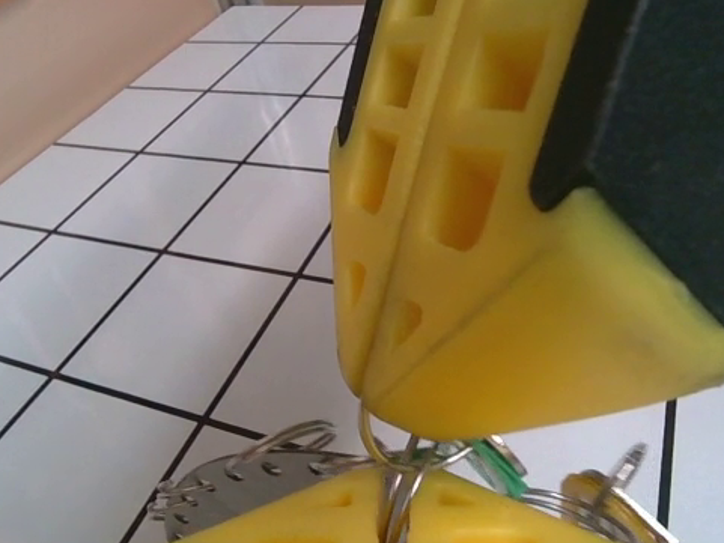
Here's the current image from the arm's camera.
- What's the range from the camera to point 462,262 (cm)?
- 5.7 cm.
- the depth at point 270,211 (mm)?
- 397 mm.
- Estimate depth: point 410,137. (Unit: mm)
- 67 mm.
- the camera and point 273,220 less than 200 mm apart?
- No.
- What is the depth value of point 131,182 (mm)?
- 456 mm.
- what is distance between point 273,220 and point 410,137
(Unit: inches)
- 13.0 in.
